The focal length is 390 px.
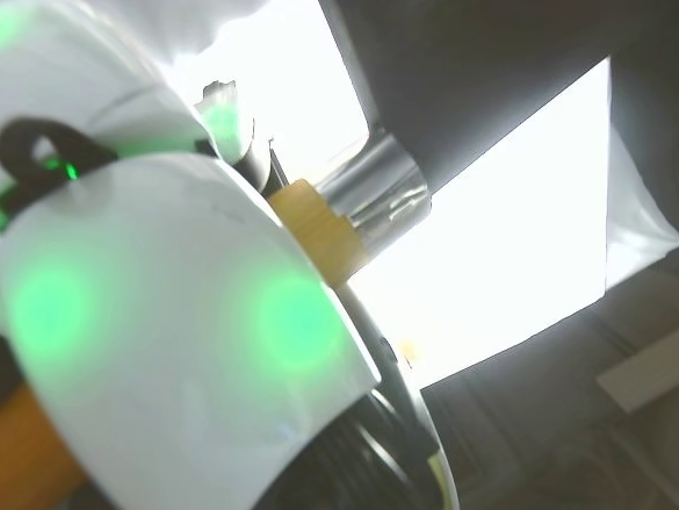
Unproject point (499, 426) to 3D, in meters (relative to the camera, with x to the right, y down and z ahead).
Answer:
(0.855, 0.913, 1.922)

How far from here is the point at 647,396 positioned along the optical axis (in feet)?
4.98

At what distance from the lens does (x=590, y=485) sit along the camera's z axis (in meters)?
1.61

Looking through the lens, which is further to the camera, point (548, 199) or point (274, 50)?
point (548, 199)

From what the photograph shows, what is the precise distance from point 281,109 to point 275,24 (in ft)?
0.23

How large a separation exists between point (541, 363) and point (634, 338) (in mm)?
448

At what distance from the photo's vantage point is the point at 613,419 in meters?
1.67

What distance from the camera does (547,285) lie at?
632 mm

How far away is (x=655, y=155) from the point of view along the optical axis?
51.2 centimetres

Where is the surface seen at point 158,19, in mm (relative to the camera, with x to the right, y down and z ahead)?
(-149, -193, 336)

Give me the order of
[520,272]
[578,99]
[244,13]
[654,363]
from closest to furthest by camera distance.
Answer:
1. [244,13]
2. [578,99]
3. [520,272]
4. [654,363]

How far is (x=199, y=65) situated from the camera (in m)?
0.36

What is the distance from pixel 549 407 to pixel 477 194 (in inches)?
71.86

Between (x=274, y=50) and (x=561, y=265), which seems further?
(x=561, y=265)

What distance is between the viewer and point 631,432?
5.269 ft

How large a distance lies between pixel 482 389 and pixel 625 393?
27.25 inches

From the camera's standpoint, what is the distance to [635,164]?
1.773ft

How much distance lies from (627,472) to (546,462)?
34.3 cm

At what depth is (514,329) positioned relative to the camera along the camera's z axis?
68.6 cm

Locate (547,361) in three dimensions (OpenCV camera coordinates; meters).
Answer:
(1.109, 0.566, 1.946)

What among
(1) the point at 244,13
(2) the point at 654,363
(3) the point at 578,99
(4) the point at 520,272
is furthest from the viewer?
(2) the point at 654,363

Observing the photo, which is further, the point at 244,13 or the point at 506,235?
the point at 506,235

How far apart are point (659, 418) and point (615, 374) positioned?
27.9 cm
